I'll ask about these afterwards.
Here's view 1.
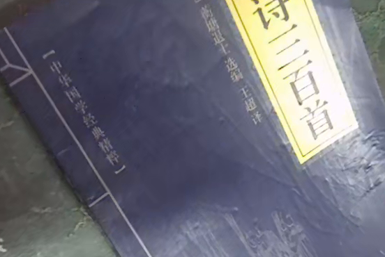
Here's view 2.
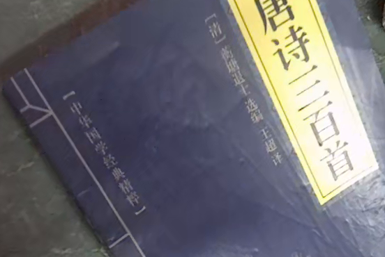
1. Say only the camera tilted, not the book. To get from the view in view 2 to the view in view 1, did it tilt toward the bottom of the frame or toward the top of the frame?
toward the bottom of the frame
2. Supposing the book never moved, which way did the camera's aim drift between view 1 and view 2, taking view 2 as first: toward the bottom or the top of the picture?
the bottom
